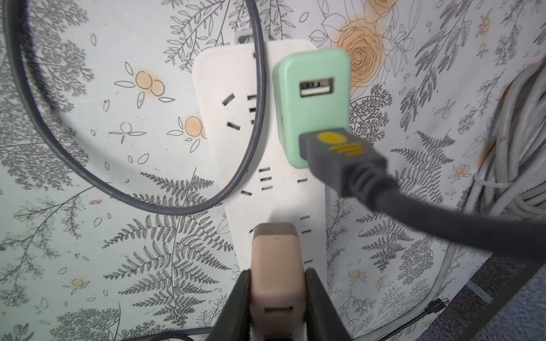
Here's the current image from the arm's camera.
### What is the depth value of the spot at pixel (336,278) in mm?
Around 223 millimetres.

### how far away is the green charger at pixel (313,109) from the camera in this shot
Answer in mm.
72 millimetres or so.

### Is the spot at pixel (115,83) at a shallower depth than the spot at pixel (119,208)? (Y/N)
Y

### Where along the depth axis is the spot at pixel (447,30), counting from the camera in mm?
I'd say 151 millimetres.

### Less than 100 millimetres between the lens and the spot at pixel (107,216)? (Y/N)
N

